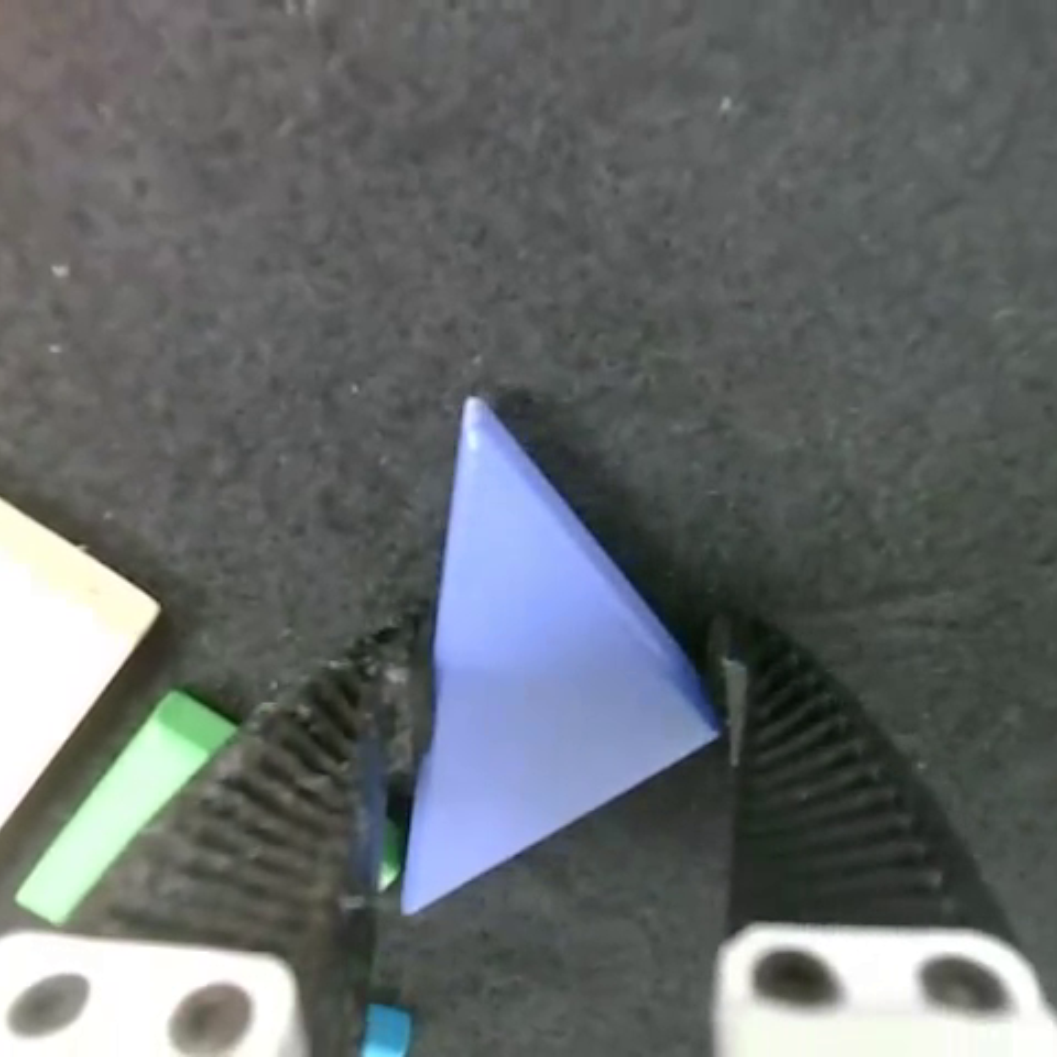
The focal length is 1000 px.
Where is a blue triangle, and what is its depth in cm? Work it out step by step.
Pixel: (571, 699)
Opposite edges: (434, 655), (698, 688)
Span in the image = √((698 - 434)² + (688 - 655)²) = 266 px
Real span ≈ 3.0 cm
Distance from the camera = focal length × real span / span in the image = 1000 × 3.0 / 266 = 11.3 cm
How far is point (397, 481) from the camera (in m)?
0.110
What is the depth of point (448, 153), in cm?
9.5
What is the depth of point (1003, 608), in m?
0.117
